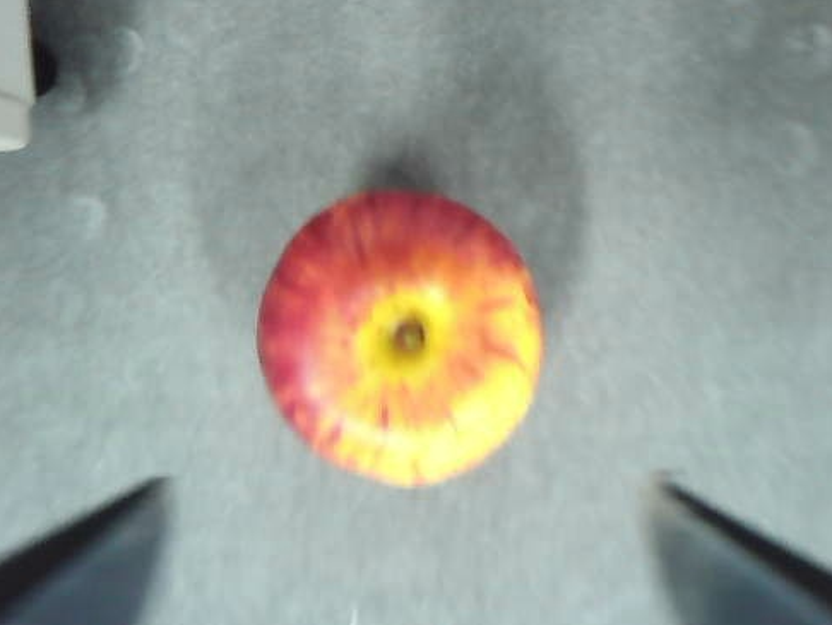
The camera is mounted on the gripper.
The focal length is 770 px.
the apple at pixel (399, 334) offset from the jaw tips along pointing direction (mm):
57
